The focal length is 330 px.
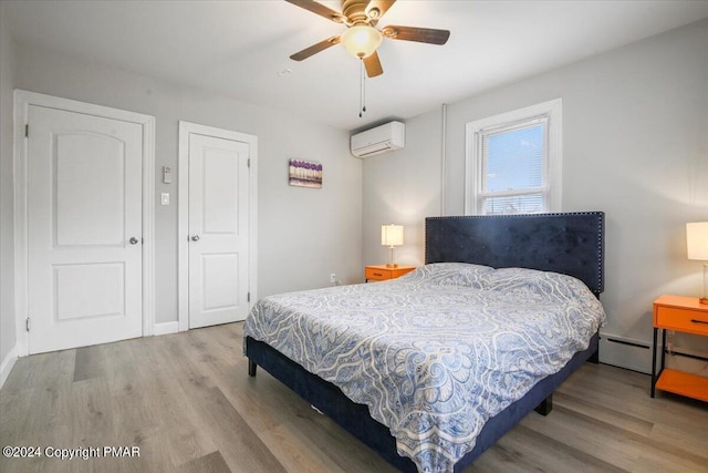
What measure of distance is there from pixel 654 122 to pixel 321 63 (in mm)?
2653

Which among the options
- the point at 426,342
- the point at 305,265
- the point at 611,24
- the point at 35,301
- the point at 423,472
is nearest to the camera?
the point at 423,472

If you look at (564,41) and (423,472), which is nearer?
(423,472)

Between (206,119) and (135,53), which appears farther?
(206,119)

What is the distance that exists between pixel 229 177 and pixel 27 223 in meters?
1.72

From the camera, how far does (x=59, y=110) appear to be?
9.34ft

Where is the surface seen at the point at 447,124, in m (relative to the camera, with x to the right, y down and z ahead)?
(1.08, -1.29, 3.85)

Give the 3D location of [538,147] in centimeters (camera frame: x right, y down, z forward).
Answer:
(175, -84, 316)

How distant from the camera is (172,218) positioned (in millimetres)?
3387

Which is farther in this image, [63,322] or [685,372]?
[63,322]

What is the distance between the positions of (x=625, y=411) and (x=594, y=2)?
2.54 meters

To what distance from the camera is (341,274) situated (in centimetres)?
482

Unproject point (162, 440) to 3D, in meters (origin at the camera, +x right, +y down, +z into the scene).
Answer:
(-0.96, 1.02, 1.67)

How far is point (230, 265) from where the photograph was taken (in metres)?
3.79

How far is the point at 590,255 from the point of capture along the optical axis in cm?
263

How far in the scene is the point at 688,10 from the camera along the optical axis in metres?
2.21

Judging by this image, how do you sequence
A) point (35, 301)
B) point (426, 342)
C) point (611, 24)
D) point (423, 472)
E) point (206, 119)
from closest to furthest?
point (423, 472) < point (426, 342) < point (611, 24) < point (35, 301) < point (206, 119)

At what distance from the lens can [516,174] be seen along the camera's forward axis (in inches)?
131

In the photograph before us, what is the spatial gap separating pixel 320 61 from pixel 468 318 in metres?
2.43

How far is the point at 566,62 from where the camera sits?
113 inches

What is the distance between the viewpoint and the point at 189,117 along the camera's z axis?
11.4 ft

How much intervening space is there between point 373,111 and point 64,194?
3204 millimetres

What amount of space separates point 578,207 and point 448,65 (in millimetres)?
1665
